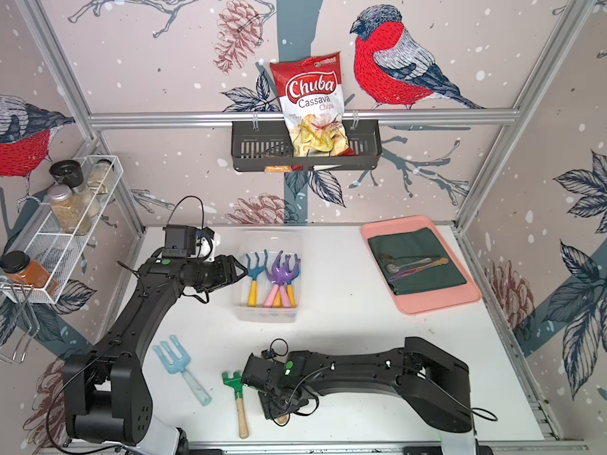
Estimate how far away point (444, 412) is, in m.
0.455
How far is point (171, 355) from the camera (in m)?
0.925
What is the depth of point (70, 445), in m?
0.800
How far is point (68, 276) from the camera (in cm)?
71.1
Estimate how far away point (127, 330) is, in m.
0.487
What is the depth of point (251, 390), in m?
0.861
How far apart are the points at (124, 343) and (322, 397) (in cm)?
34.0
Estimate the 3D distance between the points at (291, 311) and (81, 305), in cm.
59.1
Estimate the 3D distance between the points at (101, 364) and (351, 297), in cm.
73.2
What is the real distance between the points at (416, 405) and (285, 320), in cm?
54.6
